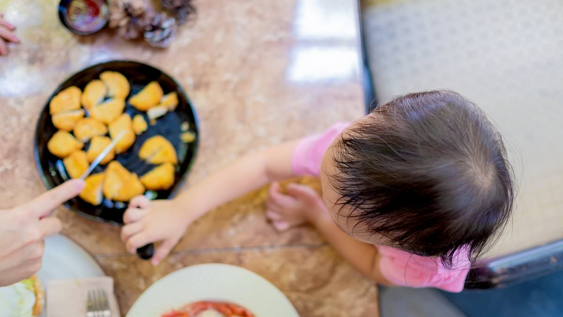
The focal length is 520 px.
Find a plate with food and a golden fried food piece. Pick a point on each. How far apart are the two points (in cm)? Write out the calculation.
Plate with food: pixel (108, 118), depth ≈ 59.6 cm
Golden fried food piece: pixel (121, 183), depth ≈ 58.4 cm
Offset in the image plane ≈ 7.6 cm
Depth offset = 59.6 - 58.4 = 1.2 cm
Total distance = sqrt(offset in the image plane^2 + depth offset^2) = sqrt(7.6^2 + 1.2^2) = 7.7 cm
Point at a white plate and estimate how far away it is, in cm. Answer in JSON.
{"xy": [66, 261], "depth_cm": 55.7}
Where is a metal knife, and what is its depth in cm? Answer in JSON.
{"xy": [102, 155], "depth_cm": 58.6}
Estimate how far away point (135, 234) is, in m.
0.572
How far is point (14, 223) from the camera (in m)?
0.523
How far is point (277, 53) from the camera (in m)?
0.652
